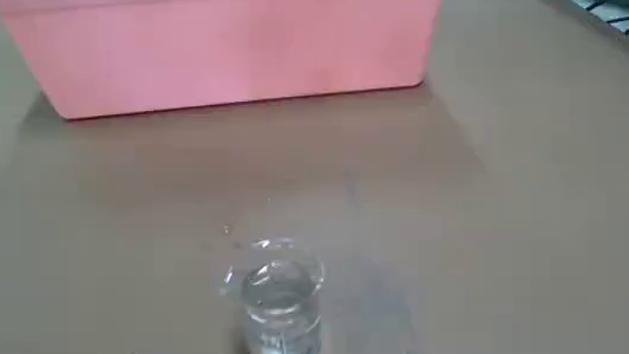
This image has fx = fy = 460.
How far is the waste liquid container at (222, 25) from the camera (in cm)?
32.4
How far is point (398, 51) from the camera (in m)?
0.350
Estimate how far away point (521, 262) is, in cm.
23.8
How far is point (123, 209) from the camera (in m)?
0.286
